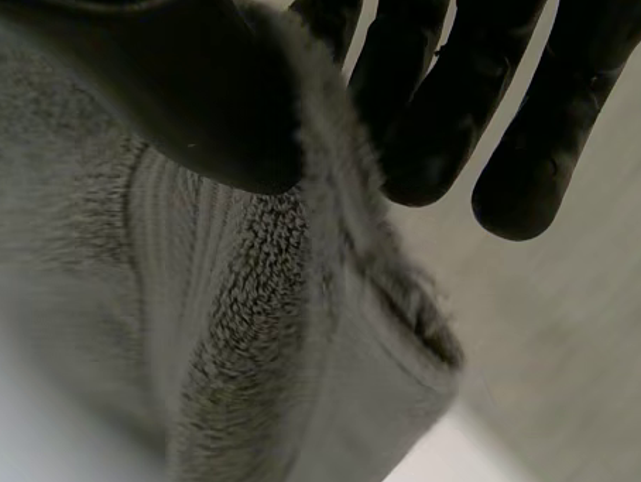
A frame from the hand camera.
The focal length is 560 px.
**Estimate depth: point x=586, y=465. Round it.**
63 cm

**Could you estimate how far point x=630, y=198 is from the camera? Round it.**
58 cm

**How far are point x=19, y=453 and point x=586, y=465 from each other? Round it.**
58 cm

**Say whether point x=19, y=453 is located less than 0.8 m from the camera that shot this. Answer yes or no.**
Yes

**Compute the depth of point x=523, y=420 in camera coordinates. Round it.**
66 cm

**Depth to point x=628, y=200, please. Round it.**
58 cm

